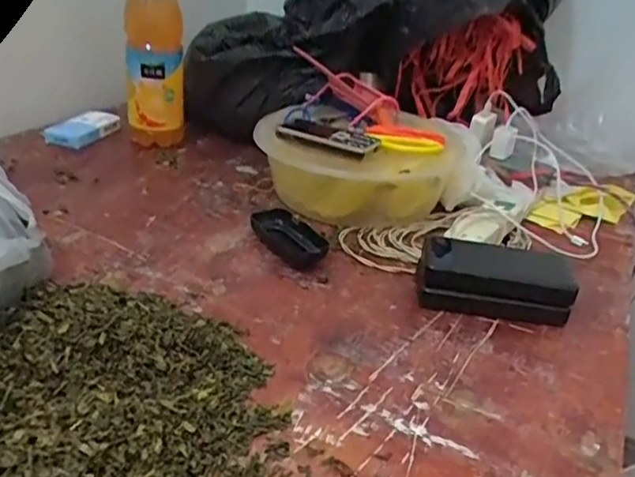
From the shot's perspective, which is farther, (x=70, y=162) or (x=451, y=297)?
(x=70, y=162)

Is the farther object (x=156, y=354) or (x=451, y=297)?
(x=451, y=297)

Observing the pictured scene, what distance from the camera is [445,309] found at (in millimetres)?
604

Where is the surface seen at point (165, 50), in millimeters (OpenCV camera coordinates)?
(-222, -275, 849)

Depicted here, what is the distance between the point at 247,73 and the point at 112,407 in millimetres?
655

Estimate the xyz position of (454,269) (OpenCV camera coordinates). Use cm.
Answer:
(13.9, 3.2, 59.2)

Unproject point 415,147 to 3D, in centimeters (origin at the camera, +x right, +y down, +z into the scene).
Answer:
(12.1, -11.3, 72.1)

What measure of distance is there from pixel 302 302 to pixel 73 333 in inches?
9.21

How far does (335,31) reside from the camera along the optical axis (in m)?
0.915

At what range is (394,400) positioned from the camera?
0.492 meters

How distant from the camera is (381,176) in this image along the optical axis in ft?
2.282

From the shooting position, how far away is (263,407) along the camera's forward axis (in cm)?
46.4

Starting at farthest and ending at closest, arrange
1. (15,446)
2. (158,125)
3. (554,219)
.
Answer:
(158,125)
(554,219)
(15,446)

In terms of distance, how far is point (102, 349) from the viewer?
442 mm

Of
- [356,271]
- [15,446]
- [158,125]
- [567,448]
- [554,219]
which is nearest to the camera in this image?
[15,446]

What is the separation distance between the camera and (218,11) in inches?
62.03

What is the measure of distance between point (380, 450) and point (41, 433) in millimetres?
238

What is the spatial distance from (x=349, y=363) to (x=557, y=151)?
0.611 meters

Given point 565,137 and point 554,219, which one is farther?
point 565,137

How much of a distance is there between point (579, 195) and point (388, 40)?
0.378m

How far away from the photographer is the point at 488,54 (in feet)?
3.287

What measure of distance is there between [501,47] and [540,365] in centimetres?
64.6

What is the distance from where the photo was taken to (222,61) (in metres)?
0.931
